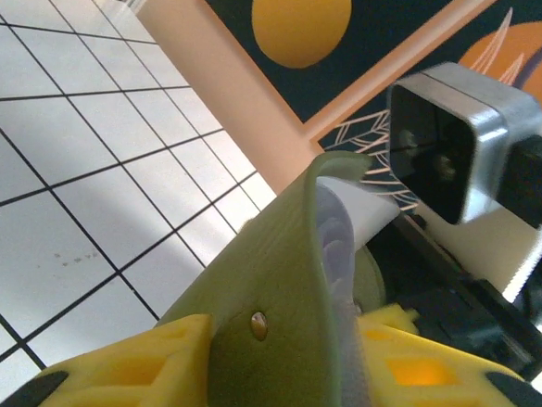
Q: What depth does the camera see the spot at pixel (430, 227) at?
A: approx. 16.3 centimetres
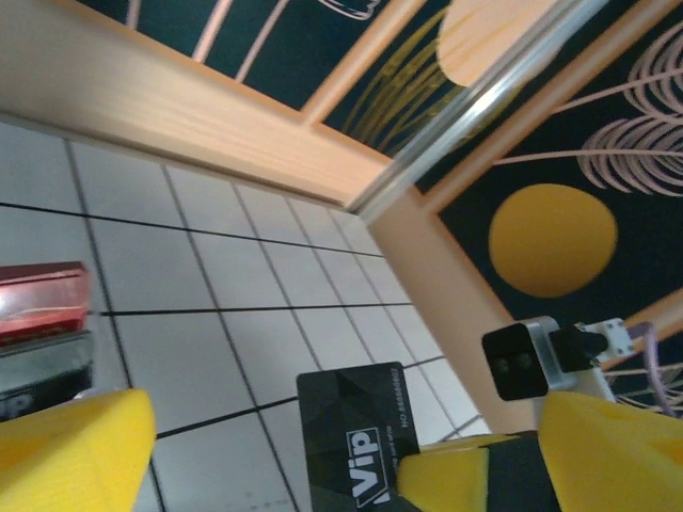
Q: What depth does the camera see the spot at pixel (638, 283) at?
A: approx. 57.9 centimetres
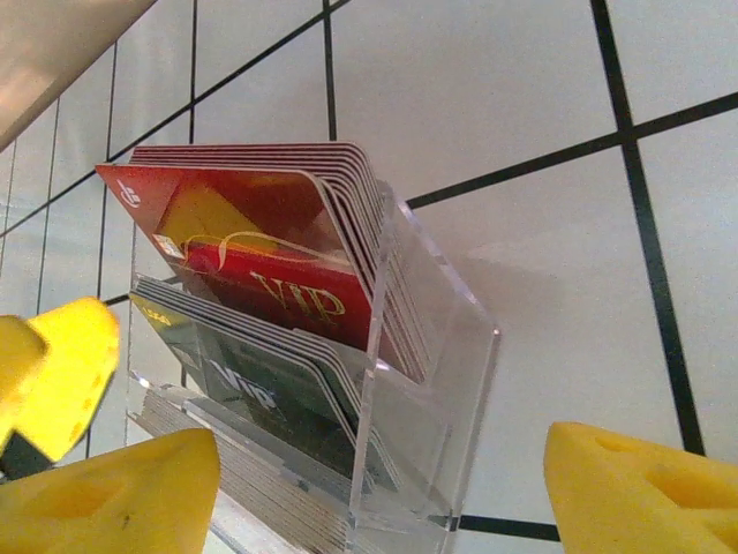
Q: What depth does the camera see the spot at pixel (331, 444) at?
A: approx. 10.5 centimetres
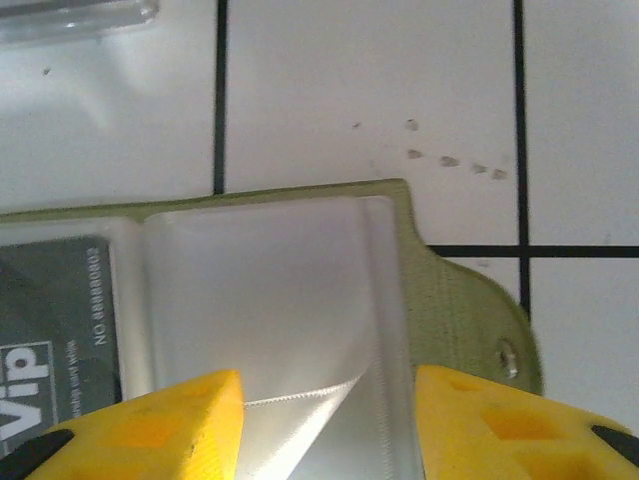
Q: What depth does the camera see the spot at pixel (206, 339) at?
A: approx. 11.9 centimetres
